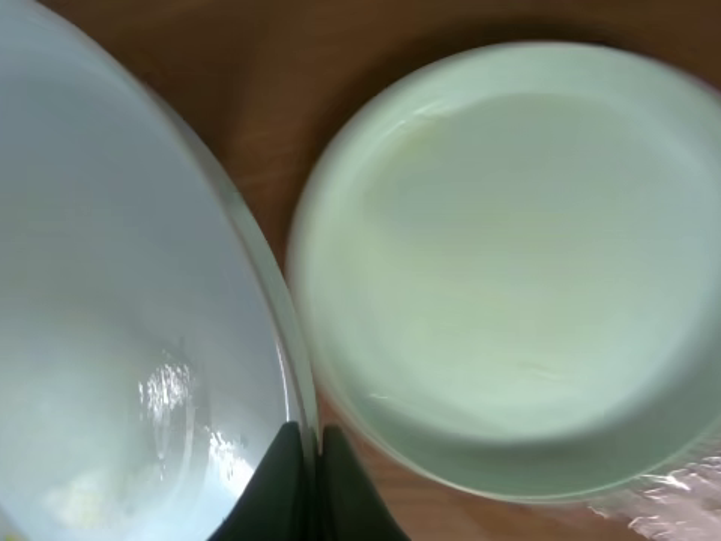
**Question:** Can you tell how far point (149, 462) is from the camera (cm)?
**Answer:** approx. 12.2 centimeters

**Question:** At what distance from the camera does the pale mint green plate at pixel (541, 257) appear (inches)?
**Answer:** approx. 8.7 inches

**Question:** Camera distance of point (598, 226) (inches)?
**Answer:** approx. 8.4 inches

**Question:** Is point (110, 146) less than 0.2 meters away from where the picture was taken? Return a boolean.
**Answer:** true

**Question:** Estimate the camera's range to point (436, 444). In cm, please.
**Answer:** approx. 23.0 centimeters

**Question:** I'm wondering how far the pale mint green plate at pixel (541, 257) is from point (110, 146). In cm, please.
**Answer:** approx. 17.8 centimeters

